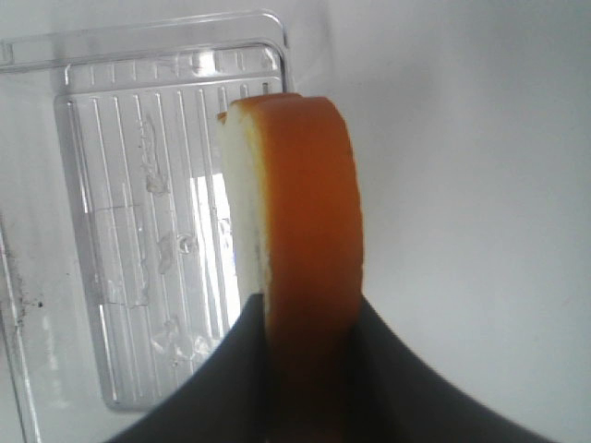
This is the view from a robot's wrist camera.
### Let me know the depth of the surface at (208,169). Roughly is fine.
23 cm.

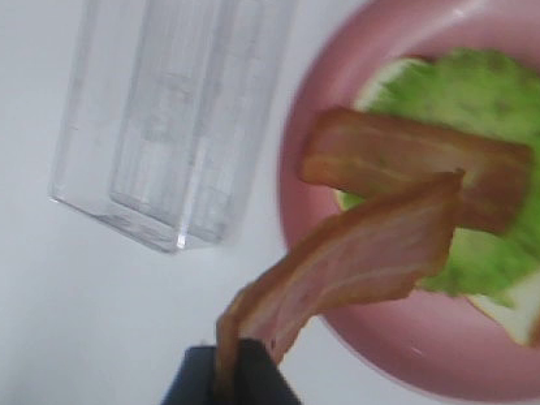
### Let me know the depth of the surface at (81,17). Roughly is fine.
54 cm.

